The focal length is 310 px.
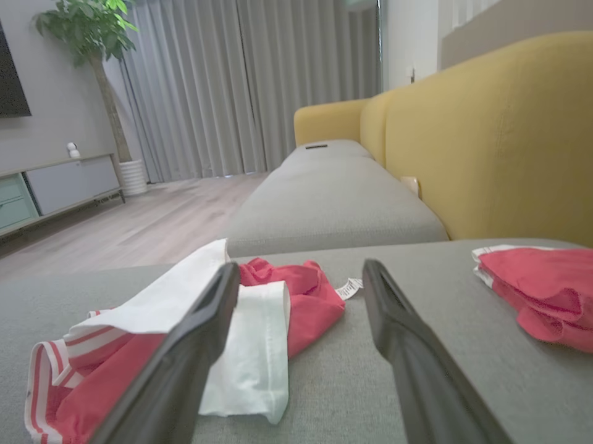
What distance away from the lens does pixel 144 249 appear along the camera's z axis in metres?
1.72

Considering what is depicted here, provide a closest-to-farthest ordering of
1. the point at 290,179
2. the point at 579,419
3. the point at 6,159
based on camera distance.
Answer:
the point at 579,419 < the point at 290,179 < the point at 6,159

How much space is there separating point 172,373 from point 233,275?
0.04 metres

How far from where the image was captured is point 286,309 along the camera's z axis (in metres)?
0.26

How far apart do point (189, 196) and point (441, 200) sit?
8.703 feet

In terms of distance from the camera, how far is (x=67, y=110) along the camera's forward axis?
9.651 ft

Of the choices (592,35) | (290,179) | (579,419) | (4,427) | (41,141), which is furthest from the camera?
(41,141)

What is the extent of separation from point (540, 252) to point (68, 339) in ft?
1.48

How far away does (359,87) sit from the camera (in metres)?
3.61

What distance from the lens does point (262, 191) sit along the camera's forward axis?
1075mm

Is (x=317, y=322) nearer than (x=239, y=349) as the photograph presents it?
No

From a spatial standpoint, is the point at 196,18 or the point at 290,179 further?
the point at 196,18

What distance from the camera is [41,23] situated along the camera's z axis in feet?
8.77

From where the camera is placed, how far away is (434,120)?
830 millimetres

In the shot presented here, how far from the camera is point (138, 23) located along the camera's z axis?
358.3 centimetres

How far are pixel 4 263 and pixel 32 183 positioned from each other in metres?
0.62

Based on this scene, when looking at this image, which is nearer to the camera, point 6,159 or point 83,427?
point 83,427

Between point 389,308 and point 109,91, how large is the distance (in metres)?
3.95

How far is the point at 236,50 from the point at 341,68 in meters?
1.21

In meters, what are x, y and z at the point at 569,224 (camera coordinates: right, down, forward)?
(0.509, 0.005, 0.554)

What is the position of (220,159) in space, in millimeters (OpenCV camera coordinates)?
(-978, -804, 4007)

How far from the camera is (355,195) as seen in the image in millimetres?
852

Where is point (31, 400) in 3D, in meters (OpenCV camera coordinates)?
(-0.204, 0.137, 0.215)
